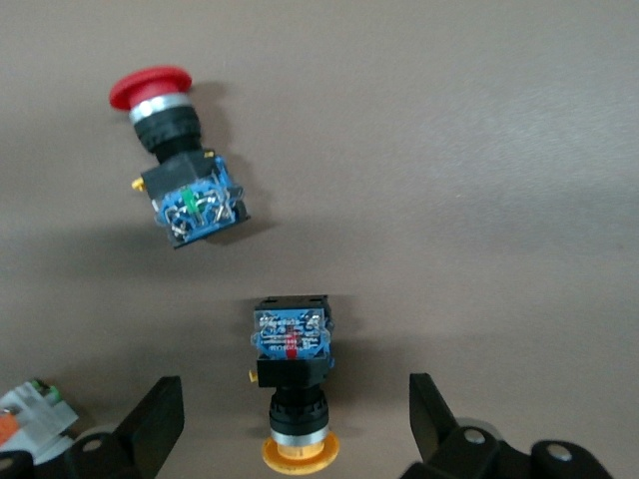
[request] Less than 40 cm from the camera: is that where the yellow-capped button at (x=293, y=384) is? (Y/N)
[reply] Y
[request] Let me know the depth of the spot at (x=552, y=30). Reply in plain English.
[reply] From the viewpoint of this photo, the spot at (x=552, y=30) is 17.9 cm away.
[request] Can you tell how far the spot at (x=172, y=263) is from the camera? Reply in plain English.
[reply] Looking through the camera, the spot at (x=172, y=263) is about 21.0 cm away.
